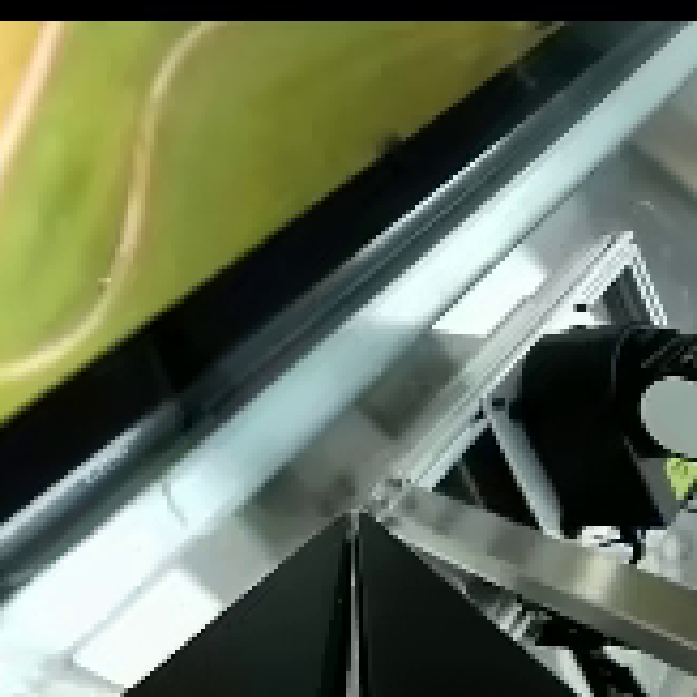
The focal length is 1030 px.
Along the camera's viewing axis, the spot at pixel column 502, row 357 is 0.689 m out.
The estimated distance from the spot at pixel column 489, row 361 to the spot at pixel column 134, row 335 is 0.258 m.
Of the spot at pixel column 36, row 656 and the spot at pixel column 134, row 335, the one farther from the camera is the spot at pixel column 134, row 335.
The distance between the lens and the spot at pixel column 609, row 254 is 0.790 m.
